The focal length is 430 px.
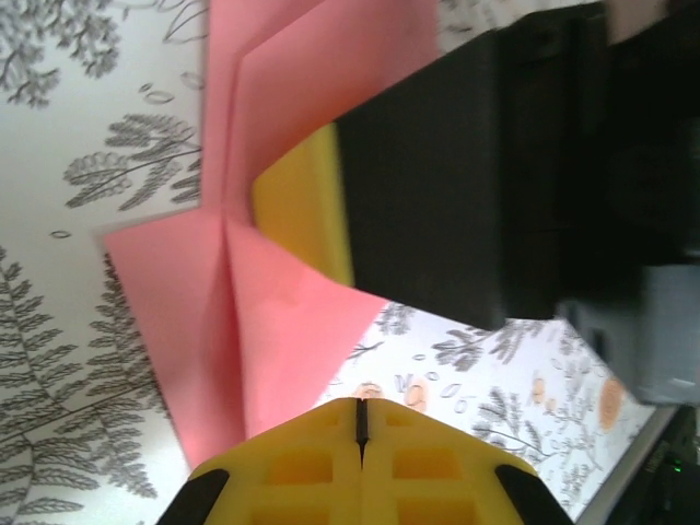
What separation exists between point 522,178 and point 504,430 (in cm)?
16.2

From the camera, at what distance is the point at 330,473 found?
0.226ft

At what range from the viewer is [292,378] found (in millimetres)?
131

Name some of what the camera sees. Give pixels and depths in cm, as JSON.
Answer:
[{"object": "paper", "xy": [275, 317], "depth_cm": 12.6}]

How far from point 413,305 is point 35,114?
0.293 ft

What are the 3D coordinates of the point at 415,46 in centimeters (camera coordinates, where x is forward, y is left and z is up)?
(15.9, -2.3, 8.2)

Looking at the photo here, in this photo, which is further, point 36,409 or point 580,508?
point 580,508

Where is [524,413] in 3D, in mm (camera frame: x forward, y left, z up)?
(221, -89, -79)

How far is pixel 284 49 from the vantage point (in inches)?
4.91

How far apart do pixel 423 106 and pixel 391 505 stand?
68mm

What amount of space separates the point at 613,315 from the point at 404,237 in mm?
41

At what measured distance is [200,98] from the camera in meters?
0.110

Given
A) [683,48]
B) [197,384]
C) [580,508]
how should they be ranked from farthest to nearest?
[580,508], [197,384], [683,48]

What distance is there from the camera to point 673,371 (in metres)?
0.066

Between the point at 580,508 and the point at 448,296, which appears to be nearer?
the point at 448,296

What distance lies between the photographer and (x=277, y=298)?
0.127m

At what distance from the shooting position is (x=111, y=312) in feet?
0.325

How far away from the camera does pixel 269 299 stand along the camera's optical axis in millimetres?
125
